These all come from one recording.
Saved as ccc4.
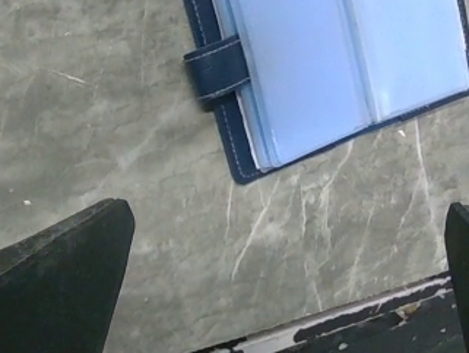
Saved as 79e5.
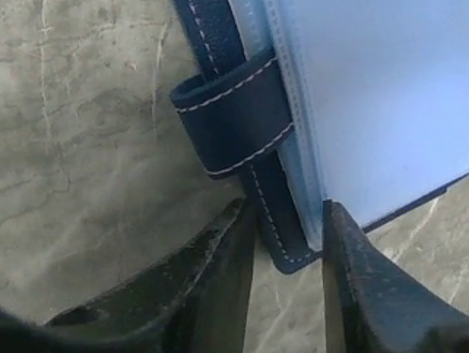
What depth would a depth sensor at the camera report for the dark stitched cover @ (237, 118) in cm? It's roughly 12.5 centimetres from the lens.
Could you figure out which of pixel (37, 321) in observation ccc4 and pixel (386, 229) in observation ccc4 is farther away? That would be pixel (386, 229) in observation ccc4.
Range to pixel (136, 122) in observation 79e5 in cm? I'd say 13.5 centimetres.
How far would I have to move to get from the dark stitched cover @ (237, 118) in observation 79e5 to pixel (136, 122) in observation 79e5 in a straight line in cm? About 2.5 centimetres.
